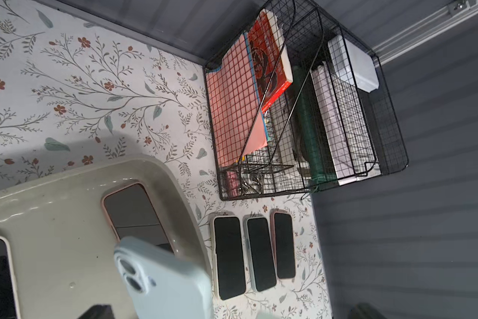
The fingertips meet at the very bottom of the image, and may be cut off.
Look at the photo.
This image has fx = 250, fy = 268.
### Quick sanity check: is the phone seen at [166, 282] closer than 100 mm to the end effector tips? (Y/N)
Y

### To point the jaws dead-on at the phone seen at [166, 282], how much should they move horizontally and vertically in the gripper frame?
left: 38 mm and down: 39 mm

